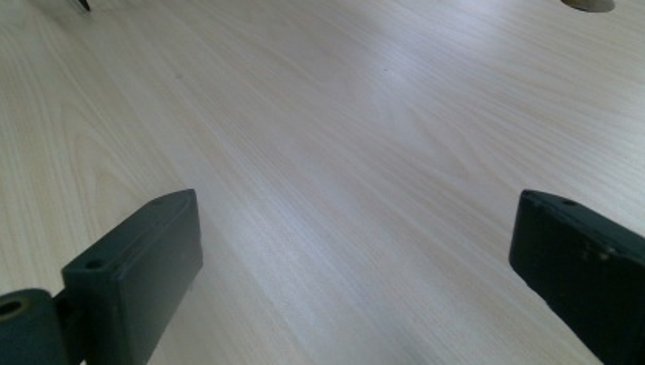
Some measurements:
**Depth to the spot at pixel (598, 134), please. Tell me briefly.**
The z-distance from the camera to the spot at pixel (598, 134) is 0.223 m.

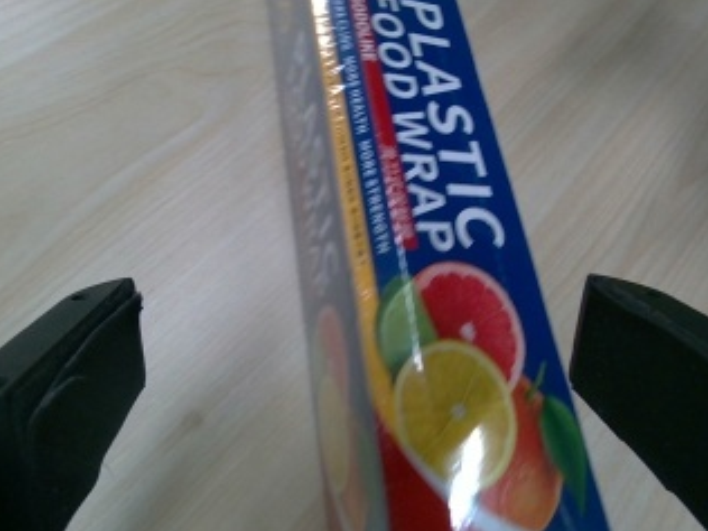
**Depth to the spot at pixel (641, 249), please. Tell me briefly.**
The z-distance from the camera to the spot at pixel (641, 249) is 0.219 m.

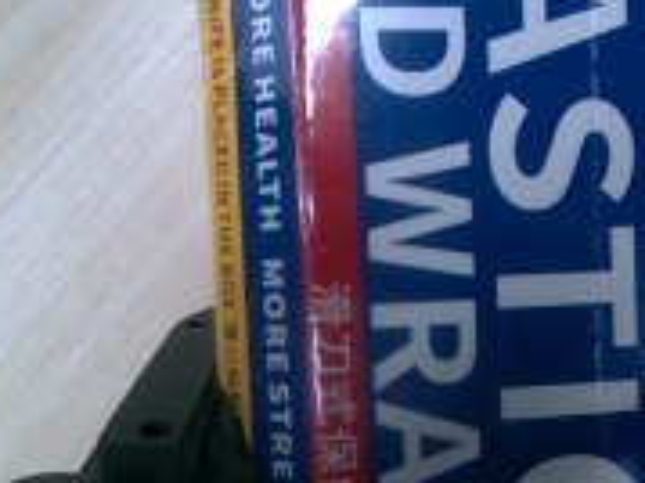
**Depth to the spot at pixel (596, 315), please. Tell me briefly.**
The z-distance from the camera to the spot at pixel (596, 315) is 0.067 m.

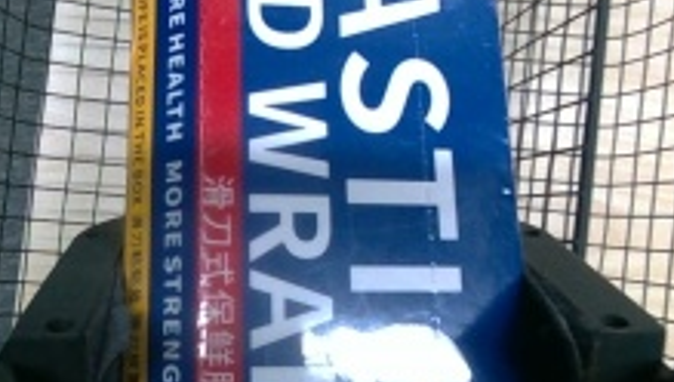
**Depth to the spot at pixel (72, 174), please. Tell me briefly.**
The z-distance from the camera to the spot at pixel (72, 174) is 0.302 m.

